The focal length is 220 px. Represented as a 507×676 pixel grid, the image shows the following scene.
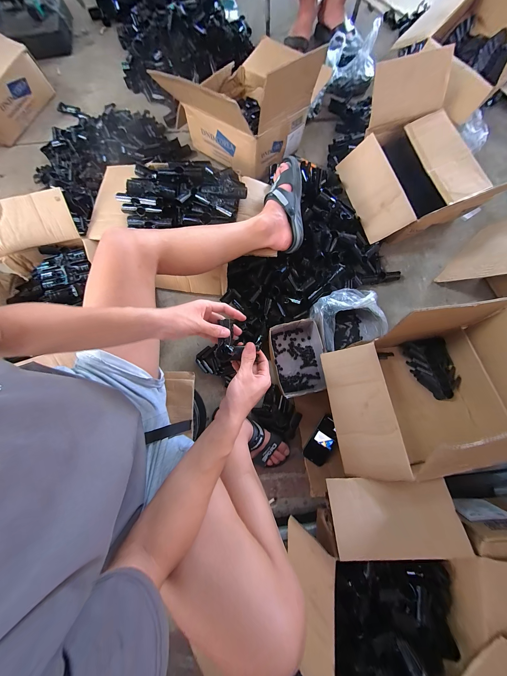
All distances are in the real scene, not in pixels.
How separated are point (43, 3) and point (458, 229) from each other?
1922mm

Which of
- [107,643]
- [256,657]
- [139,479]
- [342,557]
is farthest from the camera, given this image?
[342,557]

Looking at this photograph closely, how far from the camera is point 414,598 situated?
0.451 m

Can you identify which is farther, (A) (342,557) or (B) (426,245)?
(B) (426,245)

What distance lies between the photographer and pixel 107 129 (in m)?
0.846

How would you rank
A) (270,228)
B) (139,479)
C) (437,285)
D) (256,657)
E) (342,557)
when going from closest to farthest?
(256,657), (139,479), (342,557), (270,228), (437,285)

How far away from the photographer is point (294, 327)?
732 millimetres

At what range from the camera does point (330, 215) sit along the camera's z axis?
690 millimetres

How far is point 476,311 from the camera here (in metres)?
0.498

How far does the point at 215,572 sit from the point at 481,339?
0.725 metres

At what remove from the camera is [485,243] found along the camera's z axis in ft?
2.460

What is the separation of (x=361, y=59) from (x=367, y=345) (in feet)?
3.662

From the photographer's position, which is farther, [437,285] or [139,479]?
[437,285]

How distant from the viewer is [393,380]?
0.641 meters

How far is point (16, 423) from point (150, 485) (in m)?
0.256

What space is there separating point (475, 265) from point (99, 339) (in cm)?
103.7

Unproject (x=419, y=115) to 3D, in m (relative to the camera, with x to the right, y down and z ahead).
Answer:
(0.526, -0.702, 0.707)

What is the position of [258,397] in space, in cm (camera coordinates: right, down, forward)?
(0.9, 10.3, 39.1)

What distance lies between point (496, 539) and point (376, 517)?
24.2 cm

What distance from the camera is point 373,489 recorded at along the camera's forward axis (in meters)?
0.498

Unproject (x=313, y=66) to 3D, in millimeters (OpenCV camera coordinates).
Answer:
(169, -765, 633)

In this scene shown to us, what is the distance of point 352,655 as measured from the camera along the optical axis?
1.492ft

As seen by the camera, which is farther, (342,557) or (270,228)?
(270,228)
